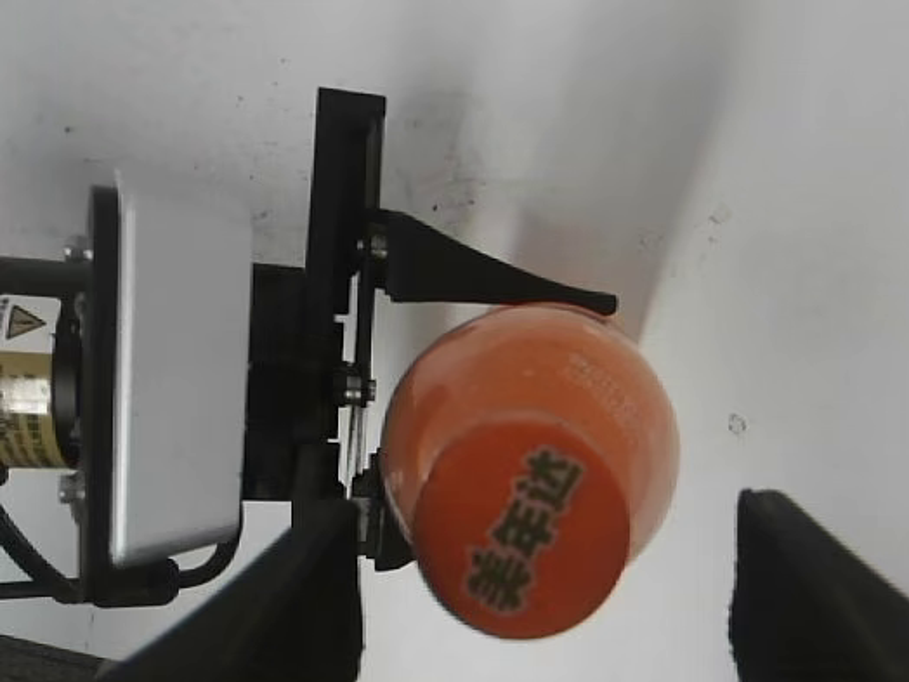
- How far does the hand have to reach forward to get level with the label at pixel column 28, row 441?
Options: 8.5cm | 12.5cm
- 8.5cm
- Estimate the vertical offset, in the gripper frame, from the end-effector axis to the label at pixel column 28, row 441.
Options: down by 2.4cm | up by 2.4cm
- down by 2.4cm
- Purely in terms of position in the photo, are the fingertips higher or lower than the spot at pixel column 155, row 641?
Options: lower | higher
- higher
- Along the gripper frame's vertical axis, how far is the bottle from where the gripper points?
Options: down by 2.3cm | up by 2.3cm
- up by 2.3cm
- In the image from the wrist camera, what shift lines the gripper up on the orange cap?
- Left by 0.4cm / up by 1.5cm
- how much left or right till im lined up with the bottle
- Left by 0.3cm
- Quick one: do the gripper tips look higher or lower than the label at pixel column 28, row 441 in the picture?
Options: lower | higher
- lower
